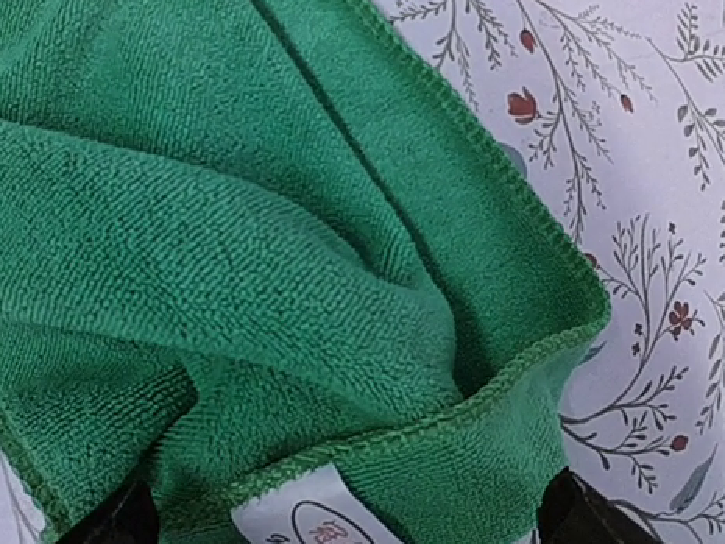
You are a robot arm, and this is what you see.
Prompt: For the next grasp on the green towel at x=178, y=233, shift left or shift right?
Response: I'm going with left.

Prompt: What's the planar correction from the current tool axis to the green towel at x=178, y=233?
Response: Move the gripper 2.9 cm left and 5.1 cm up.

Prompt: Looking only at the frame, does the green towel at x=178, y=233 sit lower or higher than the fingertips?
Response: The green towel at x=178, y=233 is higher in the frame.

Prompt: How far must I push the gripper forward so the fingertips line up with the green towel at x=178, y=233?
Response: Around 1.7 cm forward.

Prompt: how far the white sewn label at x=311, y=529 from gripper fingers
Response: My estimate: 1.0 cm.

